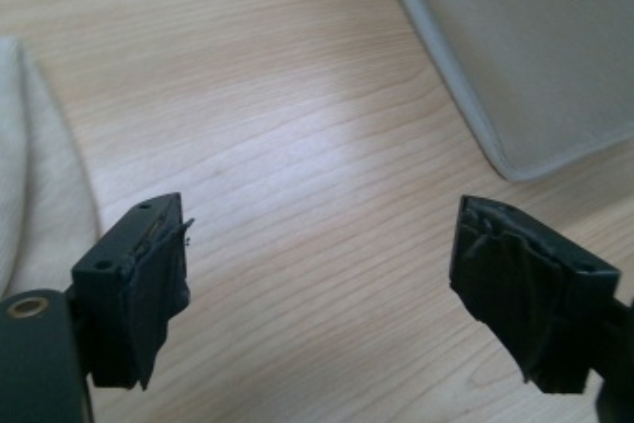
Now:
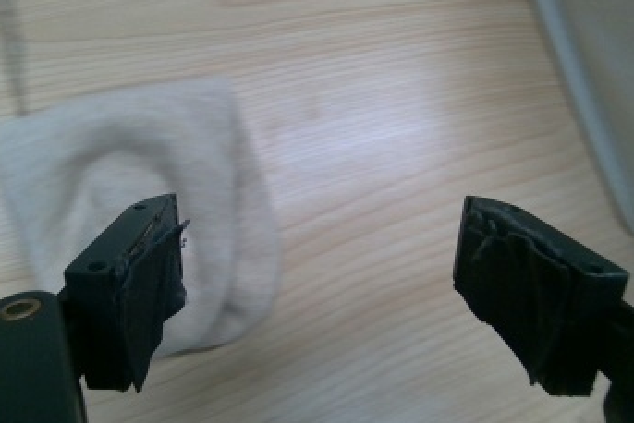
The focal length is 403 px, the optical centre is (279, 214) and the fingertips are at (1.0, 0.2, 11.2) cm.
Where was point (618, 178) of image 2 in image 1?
[479, 119]
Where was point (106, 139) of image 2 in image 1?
out of view
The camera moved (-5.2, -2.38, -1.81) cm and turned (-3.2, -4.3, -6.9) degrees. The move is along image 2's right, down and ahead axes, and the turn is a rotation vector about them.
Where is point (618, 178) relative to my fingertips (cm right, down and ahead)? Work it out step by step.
Match in image 1: (479, 119)
Lens distortion: small
Corrected for the turn = (479, 119) rotated by (3.2, 4.3, 6.9) degrees = (533, 118)
Disparity in x = 533 - 618 = -85 px
Pixels from centre = 533 - 279 = 254 px
Depth = (focal length * move right - pixels from centre * move ahead) / disparity = (403 * (-5.2) - 254 * (-1.81)) / (-85) = (-2095.6 - (-459.74)) / (-85) = -1635.86 / (-85) = 19.2 cm
Right of the camera ~ 16.3 cm
Down from the camera ~ -1.8 cm
From the fingertips = (right, down, depth) - fingertips = (16.3, -1.8, 19.2) - (1.0, 0.2, 11.2) = (15.3, -2.0, 8.0) cm
Between the fingers? no
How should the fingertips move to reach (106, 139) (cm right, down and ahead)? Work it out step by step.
Match in image 1: out of view, so can't triangulate
Estimated depth ~ 14.2 cm
Right of the camera = (x - centre x) * depth / focal length = (106 - 279) * 14.2 / 403 = -6.1 cm
Down from the camera = (y - centre y) * depth / focal length = (139 - 214) * 14.2 / 403 = -2.6 cm
From the fingertips = (right, down, depth) - fingertips = (-6.1, -2.6, 14.2) - (1.0, 0.2, 11.2) = (-7.1, -2.8, 3.0) cm
Between the fingers? no
